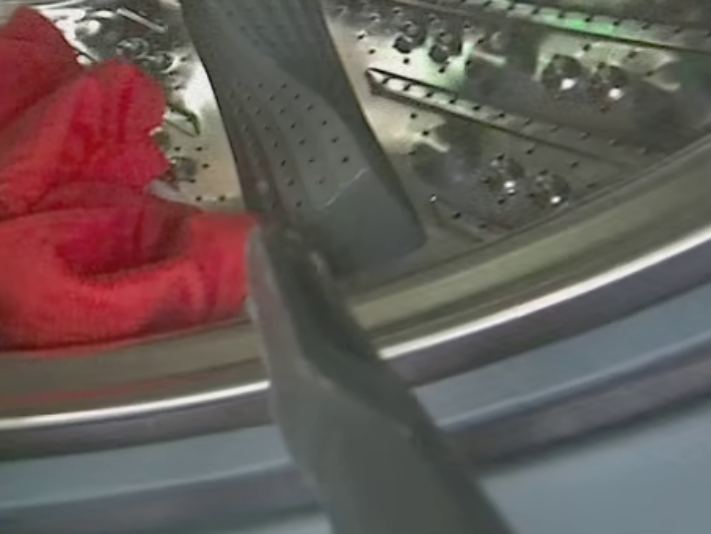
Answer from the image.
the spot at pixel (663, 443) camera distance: 8 inches
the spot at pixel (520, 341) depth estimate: 9 inches
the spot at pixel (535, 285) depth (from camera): 9 inches
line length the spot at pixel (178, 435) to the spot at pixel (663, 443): 4 inches
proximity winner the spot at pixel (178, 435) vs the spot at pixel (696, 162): The spot at pixel (178, 435)
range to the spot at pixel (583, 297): 9 inches
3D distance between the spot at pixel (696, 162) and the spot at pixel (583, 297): 2 inches
